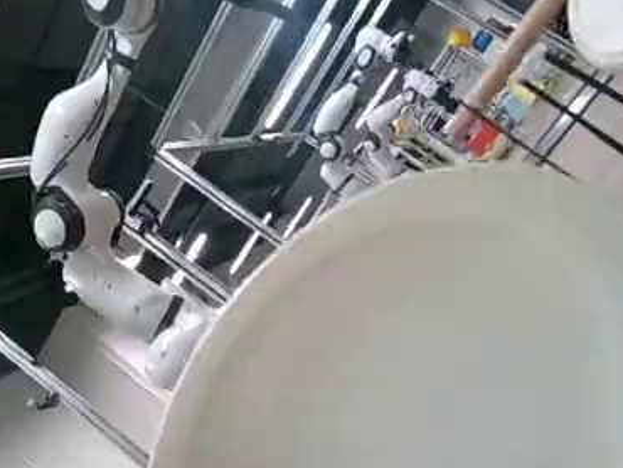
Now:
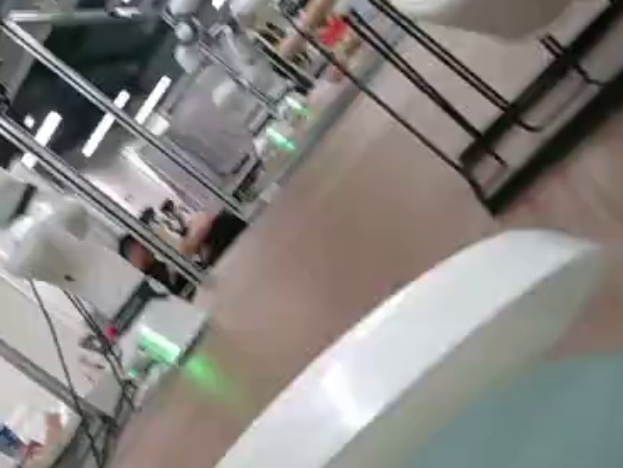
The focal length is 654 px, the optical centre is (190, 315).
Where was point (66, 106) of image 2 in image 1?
[212, 225]
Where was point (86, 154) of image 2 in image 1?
[232, 270]
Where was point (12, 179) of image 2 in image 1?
[159, 291]
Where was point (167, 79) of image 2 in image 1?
[311, 198]
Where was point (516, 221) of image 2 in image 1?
out of view
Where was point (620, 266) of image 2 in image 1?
out of view
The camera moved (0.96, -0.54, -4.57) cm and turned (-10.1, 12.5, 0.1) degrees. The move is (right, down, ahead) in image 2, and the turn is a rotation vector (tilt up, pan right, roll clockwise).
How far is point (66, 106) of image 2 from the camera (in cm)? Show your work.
In image 1: (212, 225)
Lens distortion: small
Corrected for the turn = (212, 225) rotated by (10.1, -12.5, -0.1) degrees = (65, 100)
Disparity in y = 100 − 106 = -6 px, too small to triangulate
Depth ≈ 541.3 cm
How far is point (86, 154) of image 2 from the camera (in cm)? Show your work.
In image 1: (232, 270)
Lens distortion: small
Corrected for the turn = (232, 270) rotated by (10.1, -12.5, -0.1) degrees = (87, 150)
Disparity in y = 150 − 154 = -4 px, too small to triangulate
Depth ≈ 524.6 cm
